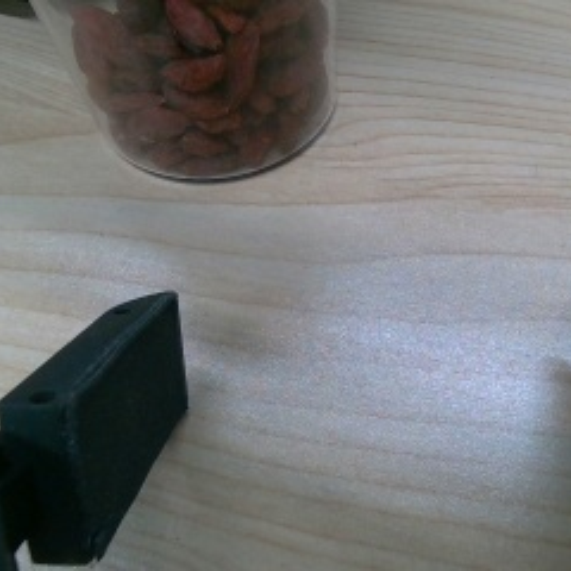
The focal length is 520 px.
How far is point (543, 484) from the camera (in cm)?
9.4
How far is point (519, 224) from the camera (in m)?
0.121
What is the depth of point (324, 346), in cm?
10.7
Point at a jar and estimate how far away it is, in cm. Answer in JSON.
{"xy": [201, 74], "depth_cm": 10.2}
